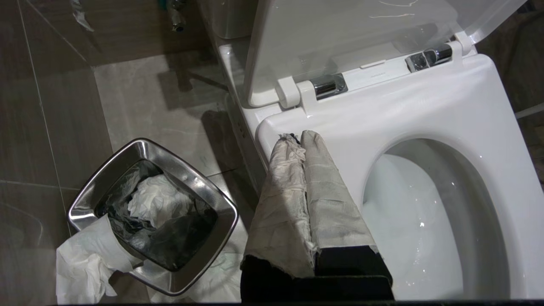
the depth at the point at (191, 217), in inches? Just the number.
19.1
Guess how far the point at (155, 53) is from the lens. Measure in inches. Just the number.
28.9
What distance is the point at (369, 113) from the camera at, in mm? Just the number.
352
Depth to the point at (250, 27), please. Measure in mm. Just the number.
321
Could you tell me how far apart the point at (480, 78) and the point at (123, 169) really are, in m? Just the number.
0.548
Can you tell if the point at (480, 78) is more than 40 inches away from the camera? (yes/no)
no
